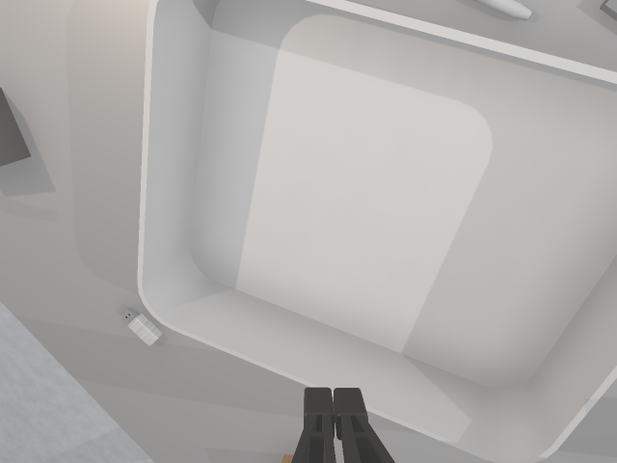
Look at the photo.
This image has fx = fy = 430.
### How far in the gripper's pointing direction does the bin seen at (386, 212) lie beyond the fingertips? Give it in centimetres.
15.3 centimetres

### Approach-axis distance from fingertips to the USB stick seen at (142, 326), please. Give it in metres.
0.258 metres

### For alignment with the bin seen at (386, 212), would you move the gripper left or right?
Right

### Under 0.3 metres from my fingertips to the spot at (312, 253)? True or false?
True

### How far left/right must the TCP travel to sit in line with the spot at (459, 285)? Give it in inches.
3.9 inches to the right

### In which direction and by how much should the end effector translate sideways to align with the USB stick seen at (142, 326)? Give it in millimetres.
164 millimetres to the left

